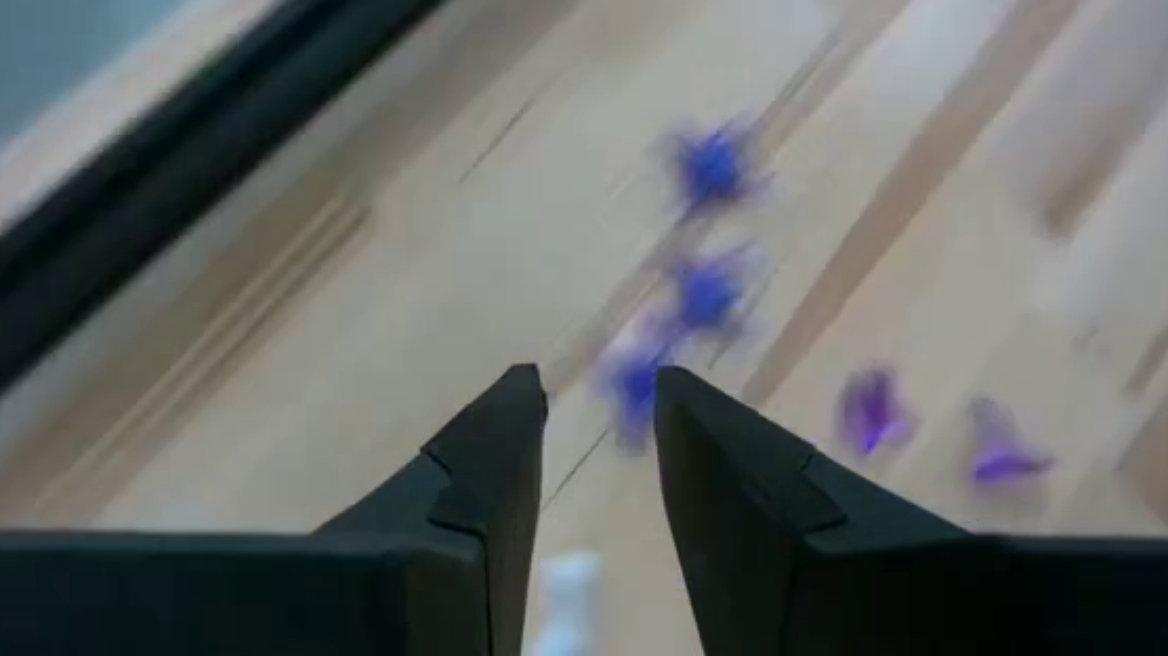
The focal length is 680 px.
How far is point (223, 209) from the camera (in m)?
0.167
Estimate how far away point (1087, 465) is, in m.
0.201
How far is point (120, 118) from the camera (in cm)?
16.4
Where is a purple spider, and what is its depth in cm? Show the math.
Location: (872, 415)
Edge pixels: (855, 375), (885, 445)
Size in pixels = sqrt((885 - 855)**2 + (445 - 375)**2) = 76 px
Physical size ~ 2.1 cm
Distance from the camera = focal length * physical size / size in pixels = 680 * 2.1 / 76 = 18.8 cm
